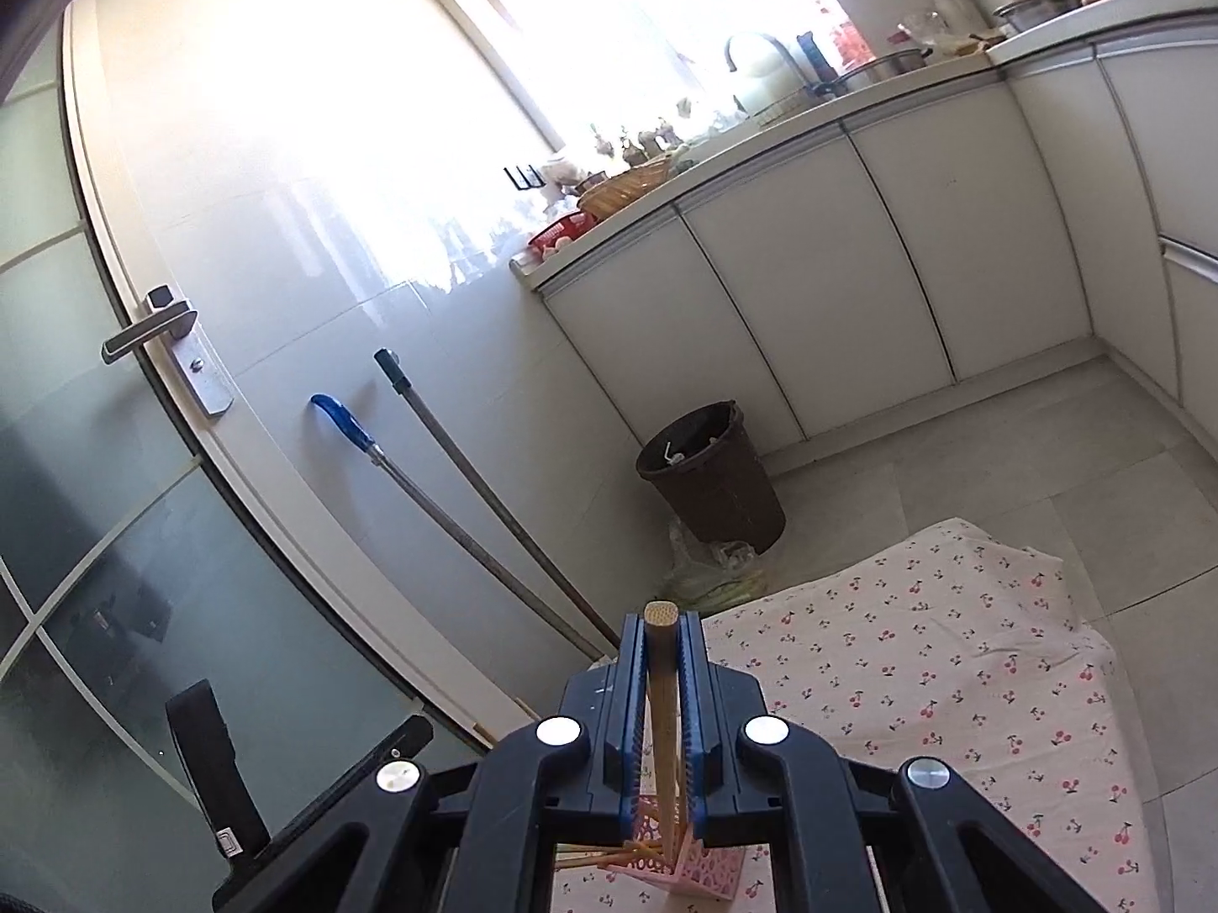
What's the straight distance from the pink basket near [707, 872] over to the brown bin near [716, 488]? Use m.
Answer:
~0.796 metres
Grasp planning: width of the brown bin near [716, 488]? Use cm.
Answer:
~21.4 centimetres
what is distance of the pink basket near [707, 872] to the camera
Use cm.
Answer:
~32.8 centimetres
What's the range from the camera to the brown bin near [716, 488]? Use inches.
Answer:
~41.5 inches
